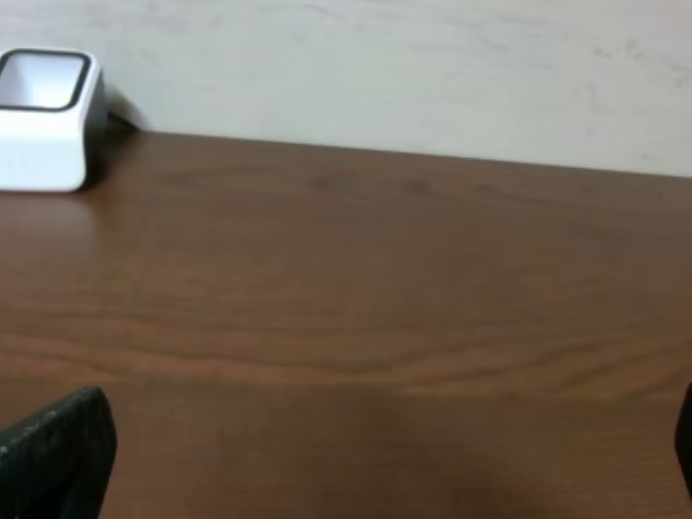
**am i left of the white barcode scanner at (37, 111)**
no

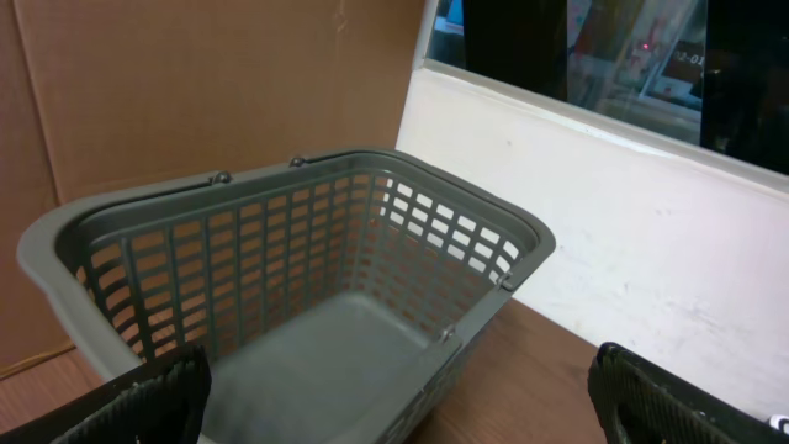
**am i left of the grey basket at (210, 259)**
no

